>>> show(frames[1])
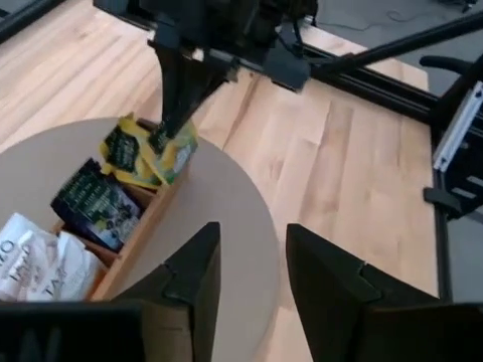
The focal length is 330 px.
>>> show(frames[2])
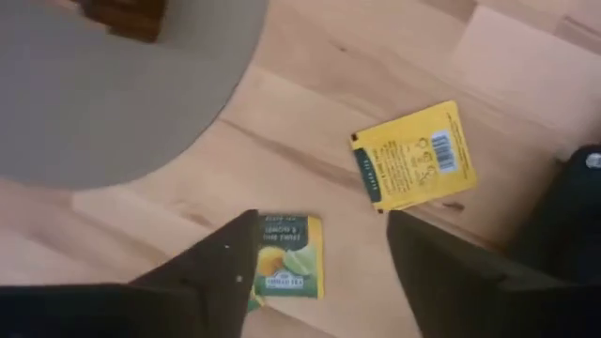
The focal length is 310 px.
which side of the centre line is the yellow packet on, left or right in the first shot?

left

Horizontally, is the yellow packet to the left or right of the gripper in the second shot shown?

right

